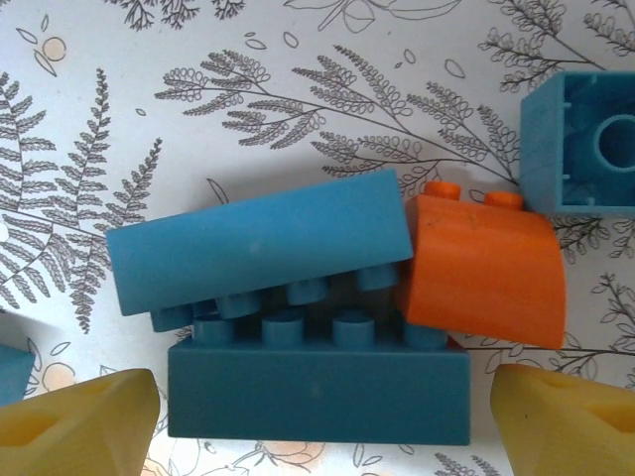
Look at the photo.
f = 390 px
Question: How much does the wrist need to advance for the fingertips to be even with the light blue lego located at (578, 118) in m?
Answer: 0.026

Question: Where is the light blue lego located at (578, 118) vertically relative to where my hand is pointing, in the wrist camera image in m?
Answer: 0.059 up

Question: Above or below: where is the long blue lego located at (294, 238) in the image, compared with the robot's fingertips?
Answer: above

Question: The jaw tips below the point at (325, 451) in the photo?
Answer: no

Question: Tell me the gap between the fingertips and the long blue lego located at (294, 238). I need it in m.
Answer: 0.038

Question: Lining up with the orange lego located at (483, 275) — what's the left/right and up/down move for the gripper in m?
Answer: 0.032 to the right / 0.031 up

